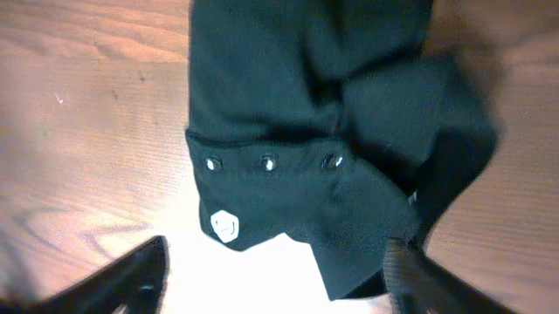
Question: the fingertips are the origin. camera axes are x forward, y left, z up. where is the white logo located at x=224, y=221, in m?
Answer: (0.119, 0.040, -0.014)

